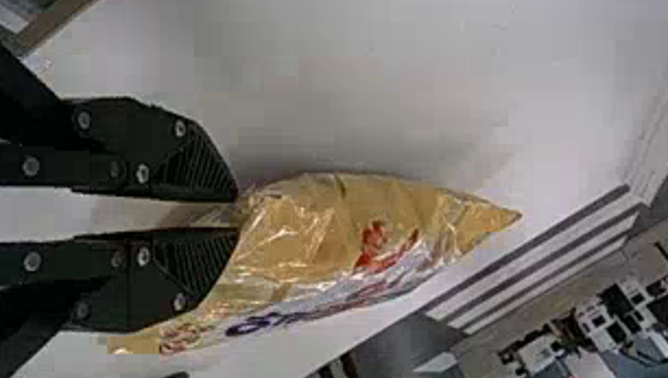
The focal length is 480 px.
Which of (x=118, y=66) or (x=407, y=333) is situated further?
(x=407, y=333)

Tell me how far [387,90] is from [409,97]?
0.02m

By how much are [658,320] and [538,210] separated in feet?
32.80

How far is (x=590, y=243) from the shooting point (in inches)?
182.50

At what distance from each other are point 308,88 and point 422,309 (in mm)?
3818

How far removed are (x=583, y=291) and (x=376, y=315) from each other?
7165 millimetres

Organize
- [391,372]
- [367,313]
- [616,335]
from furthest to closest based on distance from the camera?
[616,335] → [391,372] → [367,313]

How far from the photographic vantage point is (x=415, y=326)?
4.26 meters

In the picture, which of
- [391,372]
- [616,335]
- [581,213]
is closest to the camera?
[581,213]

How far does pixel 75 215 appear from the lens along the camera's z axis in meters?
0.27

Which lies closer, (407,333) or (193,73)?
(193,73)

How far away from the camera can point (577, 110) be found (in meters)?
0.39

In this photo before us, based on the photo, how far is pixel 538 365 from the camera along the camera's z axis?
8.20 m

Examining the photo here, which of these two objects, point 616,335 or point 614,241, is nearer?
point 614,241

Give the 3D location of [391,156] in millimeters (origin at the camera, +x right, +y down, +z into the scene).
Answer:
(42, -23, 334)

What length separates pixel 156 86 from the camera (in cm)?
21.7

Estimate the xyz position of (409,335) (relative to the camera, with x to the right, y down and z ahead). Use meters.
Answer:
(0.735, 1.422, 4.491)

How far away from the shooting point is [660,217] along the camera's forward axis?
16.975 ft

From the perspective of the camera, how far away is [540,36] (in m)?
0.29

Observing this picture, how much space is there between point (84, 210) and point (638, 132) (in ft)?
1.71

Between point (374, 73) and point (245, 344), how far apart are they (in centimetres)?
35.5

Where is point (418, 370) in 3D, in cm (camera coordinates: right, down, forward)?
(122.9, 264.8, 670.5)

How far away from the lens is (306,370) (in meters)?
0.70
